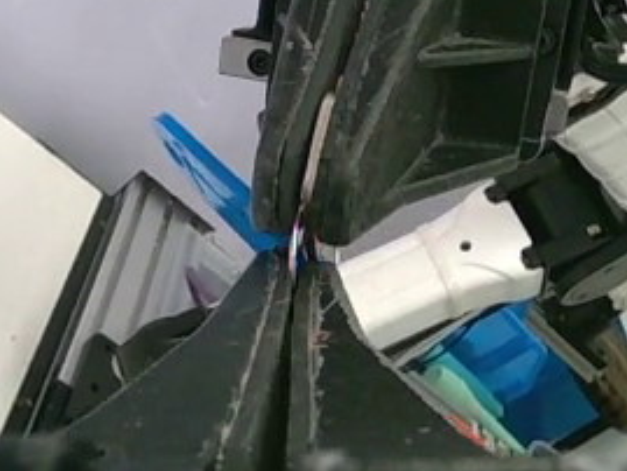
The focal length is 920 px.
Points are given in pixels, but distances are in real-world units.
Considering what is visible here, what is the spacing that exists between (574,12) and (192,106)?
63.1 cm

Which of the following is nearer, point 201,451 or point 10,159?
point 201,451

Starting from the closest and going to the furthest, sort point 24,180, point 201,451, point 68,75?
point 201,451
point 24,180
point 68,75

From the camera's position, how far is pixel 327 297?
4.79 inches

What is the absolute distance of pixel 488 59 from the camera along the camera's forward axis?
17.8cm

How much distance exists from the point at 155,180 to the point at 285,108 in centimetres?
74.3

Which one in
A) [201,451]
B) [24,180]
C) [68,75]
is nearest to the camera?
[201,451]

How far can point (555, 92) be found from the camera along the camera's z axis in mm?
195

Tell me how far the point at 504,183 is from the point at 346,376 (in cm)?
47.5

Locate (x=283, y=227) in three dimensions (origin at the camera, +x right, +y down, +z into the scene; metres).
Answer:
(-0.004, -0.001, 0.131)

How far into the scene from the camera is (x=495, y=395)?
119.0 centimetres

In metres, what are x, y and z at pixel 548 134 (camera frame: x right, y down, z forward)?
(0.052, -0.022, 0.199)

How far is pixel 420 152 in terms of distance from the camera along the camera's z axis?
0.172 meters

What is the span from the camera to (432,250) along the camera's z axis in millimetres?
548

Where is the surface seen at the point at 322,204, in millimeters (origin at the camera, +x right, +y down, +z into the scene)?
(1, -5, 129)

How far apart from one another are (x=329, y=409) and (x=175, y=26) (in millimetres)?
708

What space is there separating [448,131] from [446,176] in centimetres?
1.7

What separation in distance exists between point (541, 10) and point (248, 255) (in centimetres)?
74.4

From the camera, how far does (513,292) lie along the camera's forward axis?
549 mm

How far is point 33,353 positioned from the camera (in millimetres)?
646

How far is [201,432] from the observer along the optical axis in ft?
0.263

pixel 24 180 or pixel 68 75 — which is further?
pixel 68 75
